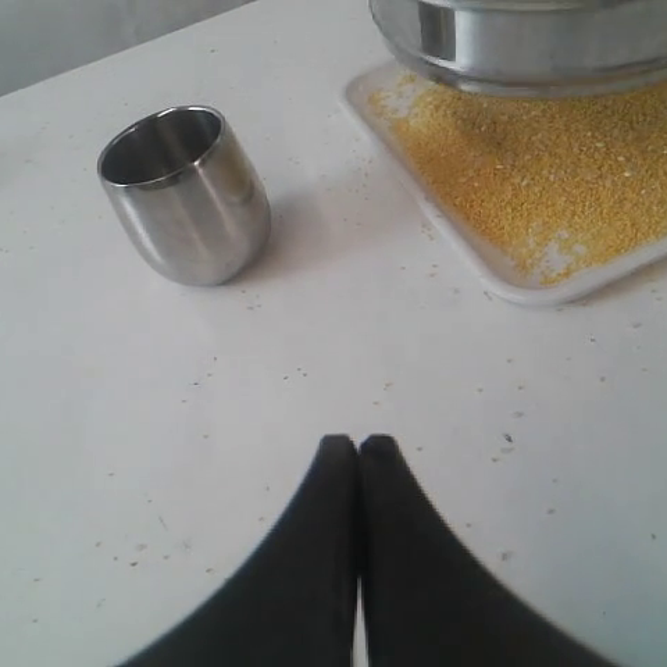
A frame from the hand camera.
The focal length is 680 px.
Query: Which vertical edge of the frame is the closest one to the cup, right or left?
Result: left
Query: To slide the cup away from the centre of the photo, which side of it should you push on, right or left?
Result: right
